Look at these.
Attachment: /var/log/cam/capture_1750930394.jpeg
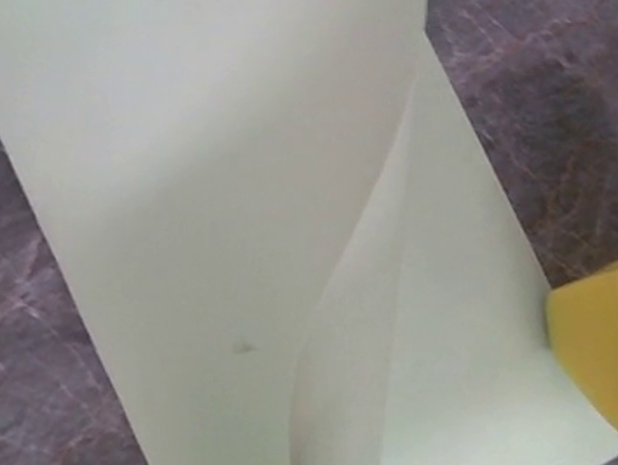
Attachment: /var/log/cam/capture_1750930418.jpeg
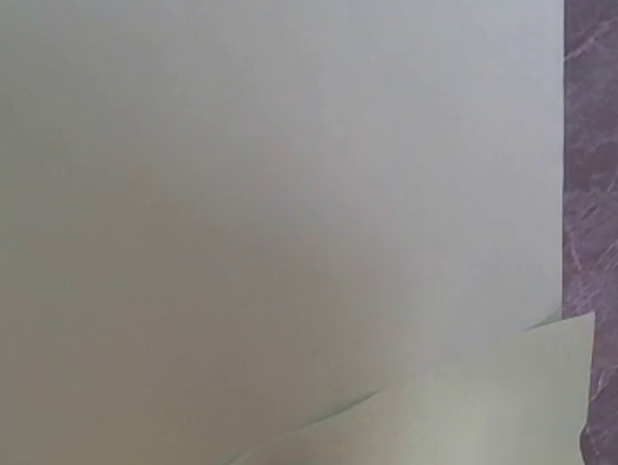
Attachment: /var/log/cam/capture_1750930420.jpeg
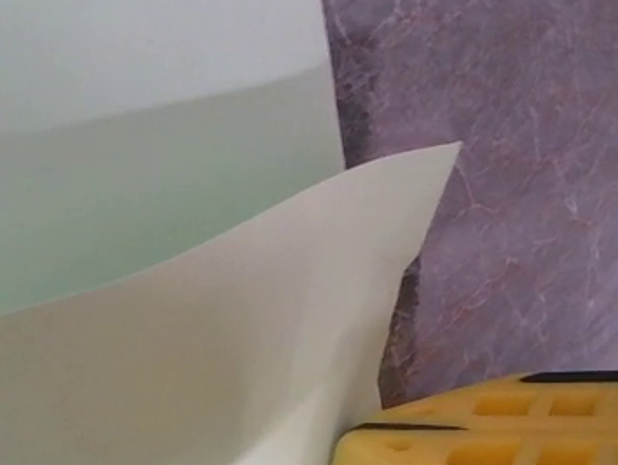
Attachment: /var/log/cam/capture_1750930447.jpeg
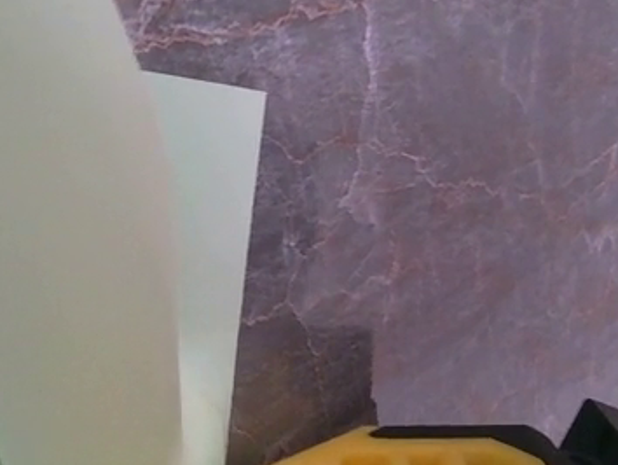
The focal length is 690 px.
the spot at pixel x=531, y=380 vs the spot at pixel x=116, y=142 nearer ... The spot at pixel x=116, y=142.
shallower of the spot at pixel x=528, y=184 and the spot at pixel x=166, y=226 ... The spot at pixel x=166, y=226.
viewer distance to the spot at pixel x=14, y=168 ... 89 millimetres.
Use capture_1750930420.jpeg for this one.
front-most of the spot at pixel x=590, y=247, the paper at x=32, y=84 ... The paper at x=32, y=84.
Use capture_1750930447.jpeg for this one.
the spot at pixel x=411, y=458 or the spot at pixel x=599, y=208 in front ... The spot at pixel x=411, y=458.
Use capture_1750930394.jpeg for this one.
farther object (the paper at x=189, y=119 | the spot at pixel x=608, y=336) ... The paper at x=189, y=119.
